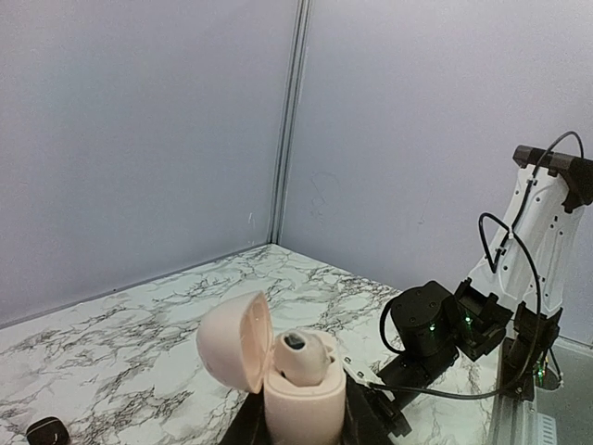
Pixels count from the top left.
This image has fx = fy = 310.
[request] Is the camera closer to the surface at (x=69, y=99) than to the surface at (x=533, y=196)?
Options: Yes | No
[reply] No
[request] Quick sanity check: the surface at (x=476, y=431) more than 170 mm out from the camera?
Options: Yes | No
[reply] Yes
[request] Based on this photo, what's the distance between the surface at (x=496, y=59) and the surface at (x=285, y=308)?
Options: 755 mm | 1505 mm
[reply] 755 mm
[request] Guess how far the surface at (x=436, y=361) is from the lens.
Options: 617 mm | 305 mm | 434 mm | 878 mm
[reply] 305 mm
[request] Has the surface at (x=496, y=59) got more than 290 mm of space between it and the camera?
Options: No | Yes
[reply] Yes
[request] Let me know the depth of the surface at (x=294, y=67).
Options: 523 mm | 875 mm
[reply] 875 mm
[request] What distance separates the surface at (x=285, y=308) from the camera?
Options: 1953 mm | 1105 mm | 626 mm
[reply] 626 mm
